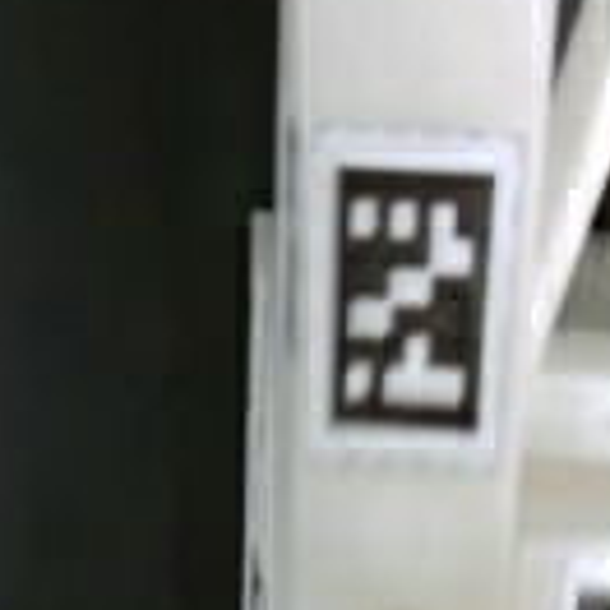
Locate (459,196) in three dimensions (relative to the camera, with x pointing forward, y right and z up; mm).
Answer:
(92, 19, 8)

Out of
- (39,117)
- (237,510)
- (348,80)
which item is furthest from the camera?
(237,510)

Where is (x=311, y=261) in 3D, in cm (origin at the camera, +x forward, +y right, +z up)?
(9.2, 0.1, 0.3)

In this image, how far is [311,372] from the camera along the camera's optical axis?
9.4 cm

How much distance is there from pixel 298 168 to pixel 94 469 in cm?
12.9

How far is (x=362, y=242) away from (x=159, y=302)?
0.369 feet

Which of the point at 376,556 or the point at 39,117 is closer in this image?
the point at 376,556

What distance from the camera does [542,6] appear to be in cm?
9.0

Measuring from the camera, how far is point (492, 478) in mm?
100

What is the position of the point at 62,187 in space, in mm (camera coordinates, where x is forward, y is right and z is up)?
(185, -63, 17)

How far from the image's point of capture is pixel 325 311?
9.3 centimetres

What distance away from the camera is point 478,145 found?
9.1cm

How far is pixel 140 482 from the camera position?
0.204m

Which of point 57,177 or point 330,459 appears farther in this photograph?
point 57,177

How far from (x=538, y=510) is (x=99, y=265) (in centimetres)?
12.4

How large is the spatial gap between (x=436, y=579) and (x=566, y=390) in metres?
0.026

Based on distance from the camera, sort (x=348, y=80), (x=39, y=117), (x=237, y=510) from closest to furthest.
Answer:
(x=348, y=80), (x=39, y=117), (x=237, y=510)

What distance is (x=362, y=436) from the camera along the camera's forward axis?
0.096 m

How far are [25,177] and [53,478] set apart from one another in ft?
0.161

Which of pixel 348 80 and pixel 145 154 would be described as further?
pixel 145 154

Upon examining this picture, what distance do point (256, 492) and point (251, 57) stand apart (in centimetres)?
6.4

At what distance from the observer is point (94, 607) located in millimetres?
209

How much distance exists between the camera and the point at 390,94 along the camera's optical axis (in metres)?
0.090
